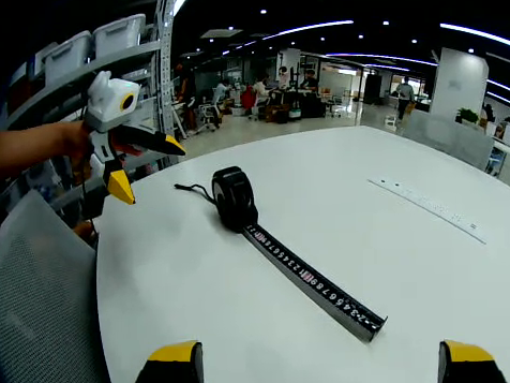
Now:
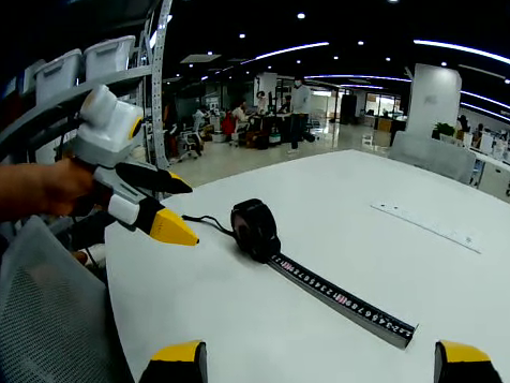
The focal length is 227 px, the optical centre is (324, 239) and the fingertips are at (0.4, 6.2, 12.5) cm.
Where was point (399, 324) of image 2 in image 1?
[366, 313]
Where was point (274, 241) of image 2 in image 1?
[251, 211]
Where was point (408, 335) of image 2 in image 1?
[375, 327]
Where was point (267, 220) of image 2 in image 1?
[244, 188]
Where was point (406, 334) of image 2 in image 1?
[371, 326]
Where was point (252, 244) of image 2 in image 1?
[227, 212]
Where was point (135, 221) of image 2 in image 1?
[104, 181]
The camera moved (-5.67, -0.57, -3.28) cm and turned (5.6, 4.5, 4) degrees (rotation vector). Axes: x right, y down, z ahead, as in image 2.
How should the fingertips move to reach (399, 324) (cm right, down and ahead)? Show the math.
Same point in image 1: (366, 313)
Lens distortion: too large to triangulate
Depth by eye ~ 24.7 cm
Right of the camera ~ 9.0 cm
Down from the camera ~ 10.1 cm
Offset = (right, down, depth) - fingertips = (9.0, 10.1, 24.7) - (0.4, 6.2, 12.5) = (8.6, 3.9, 12.2) cm
Would the fingertips close on that exact spot? no
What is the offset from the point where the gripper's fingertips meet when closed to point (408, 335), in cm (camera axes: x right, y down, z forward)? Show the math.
Same point in image 1: (375, 327)
Lens distortion: too large to triangulate
Depth by eye ~ 23.5 cm
Right of the camera ~ 9.9 cm
Down from the camera ~ 11.2 cm
Offset = (right, down, depth) - fingertips = (9.9, 11.2, 23.5) - (0.4, 6.2, 12.5) = (9.5, 5.0, 11.0) cm
Would the fingertips close on that exact spot? no
